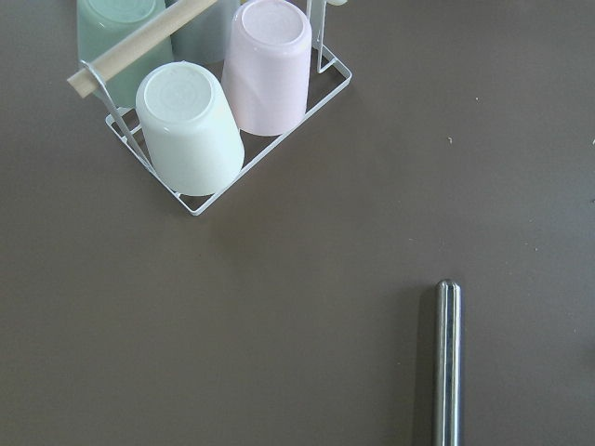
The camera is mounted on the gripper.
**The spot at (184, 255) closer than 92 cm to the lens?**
Yes.

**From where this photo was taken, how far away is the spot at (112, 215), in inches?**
The spot at (112, 215) sits about 16.6 in away.

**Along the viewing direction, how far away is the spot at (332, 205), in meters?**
0.449 m or so.

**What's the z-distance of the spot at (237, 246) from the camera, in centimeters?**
It's roughly 42.9 cm from the lens.

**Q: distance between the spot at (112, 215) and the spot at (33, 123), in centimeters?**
12.6 cm or so.

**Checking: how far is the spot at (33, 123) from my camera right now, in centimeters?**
Estimated at 43.2 cm.

